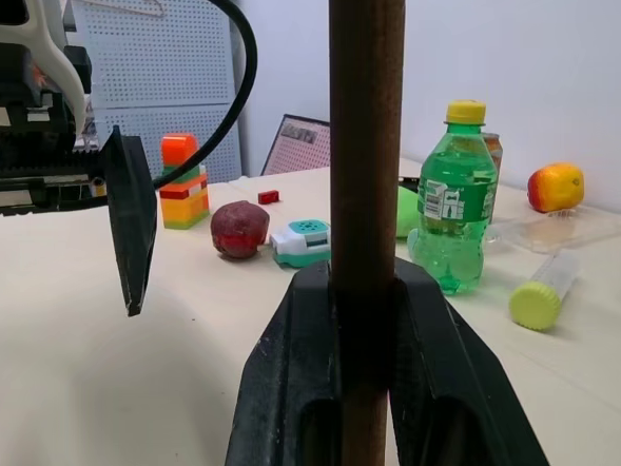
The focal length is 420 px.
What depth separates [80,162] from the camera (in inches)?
6.40

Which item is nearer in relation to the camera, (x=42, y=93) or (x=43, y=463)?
(x=42, y=93)

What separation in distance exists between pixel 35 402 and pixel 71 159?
0.17m

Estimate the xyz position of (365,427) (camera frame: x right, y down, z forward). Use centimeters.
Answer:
(1.1, 4.0, 8.5)

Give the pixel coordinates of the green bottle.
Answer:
[451, 201]

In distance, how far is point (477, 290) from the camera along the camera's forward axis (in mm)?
378

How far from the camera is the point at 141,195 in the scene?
145 mm

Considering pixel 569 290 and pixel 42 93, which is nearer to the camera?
pixel 42 93

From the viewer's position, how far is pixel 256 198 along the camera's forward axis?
2.115ft

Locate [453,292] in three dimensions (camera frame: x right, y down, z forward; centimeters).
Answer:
(12.7, 5.3, 36.8)

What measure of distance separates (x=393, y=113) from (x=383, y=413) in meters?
0.06

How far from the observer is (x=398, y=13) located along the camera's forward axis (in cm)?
6.7

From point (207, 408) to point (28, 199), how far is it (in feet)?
0.48

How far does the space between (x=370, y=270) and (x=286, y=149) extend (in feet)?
3.72

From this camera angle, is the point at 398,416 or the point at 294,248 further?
the point at 294,248

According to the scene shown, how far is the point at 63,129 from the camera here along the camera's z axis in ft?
0.50

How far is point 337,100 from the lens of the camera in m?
0.07

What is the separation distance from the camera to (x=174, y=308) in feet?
1.11
